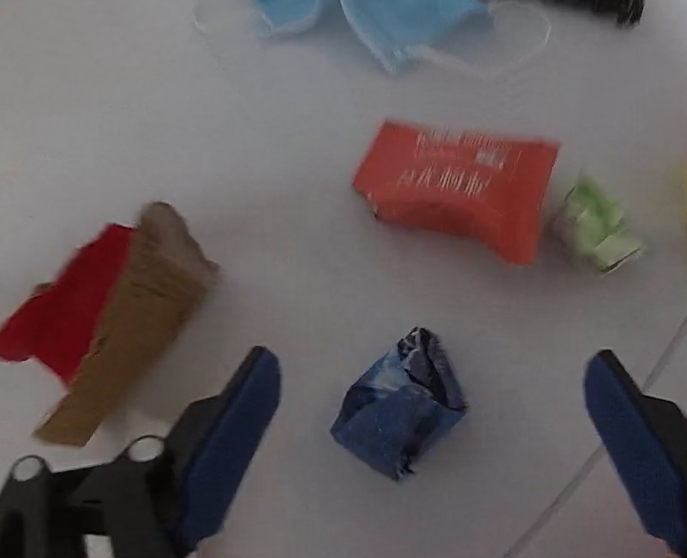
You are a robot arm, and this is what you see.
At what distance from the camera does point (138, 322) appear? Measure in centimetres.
About 15.5cm
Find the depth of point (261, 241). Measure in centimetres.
About 19.3cm
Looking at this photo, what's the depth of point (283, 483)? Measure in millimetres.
About 162mm
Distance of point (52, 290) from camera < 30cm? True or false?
True
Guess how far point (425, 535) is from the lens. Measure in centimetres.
About 14.9cm
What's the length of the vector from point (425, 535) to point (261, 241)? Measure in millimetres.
About 134mm
